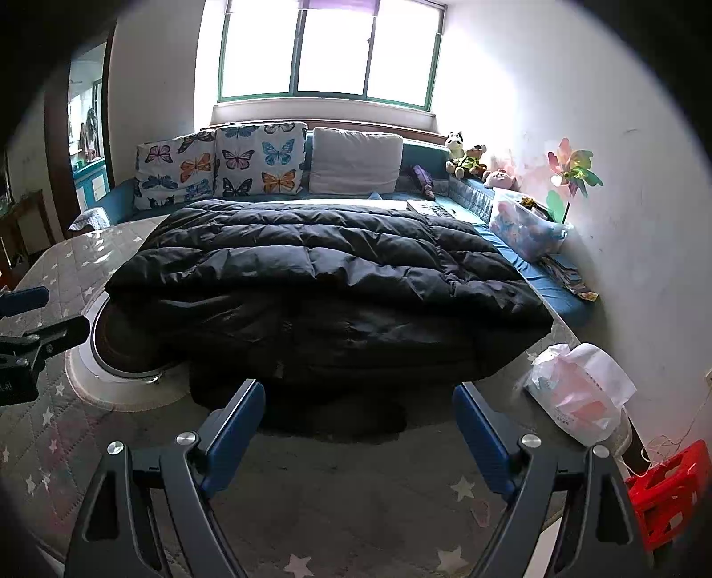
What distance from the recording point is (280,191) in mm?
1554

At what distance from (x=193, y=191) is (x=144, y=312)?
1.66 m

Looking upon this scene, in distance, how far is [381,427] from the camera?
0.19 meters

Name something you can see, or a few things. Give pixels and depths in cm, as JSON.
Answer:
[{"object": "black quilted puffer coat", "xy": [321, 285], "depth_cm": 20.8}]

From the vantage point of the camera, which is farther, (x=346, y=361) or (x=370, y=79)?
(x=370, y=79)

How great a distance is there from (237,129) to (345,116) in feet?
3.62

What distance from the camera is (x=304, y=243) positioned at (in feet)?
0.81

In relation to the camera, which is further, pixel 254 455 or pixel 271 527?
pixel 254 455

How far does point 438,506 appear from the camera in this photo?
0.480 feet

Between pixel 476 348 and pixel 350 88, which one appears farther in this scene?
pixel 350 88

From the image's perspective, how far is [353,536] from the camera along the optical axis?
0.418ft

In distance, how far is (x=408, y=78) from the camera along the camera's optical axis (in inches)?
78.03

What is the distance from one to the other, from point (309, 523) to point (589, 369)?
301 mm

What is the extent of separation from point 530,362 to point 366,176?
65.26 inches

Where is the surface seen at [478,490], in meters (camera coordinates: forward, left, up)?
(0.155, -0.089, -0.138)

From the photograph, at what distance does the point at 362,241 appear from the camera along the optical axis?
0.25 metres

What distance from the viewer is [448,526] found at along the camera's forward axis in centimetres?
13.3

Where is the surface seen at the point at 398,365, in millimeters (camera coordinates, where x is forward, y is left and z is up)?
(183, -27, -41)
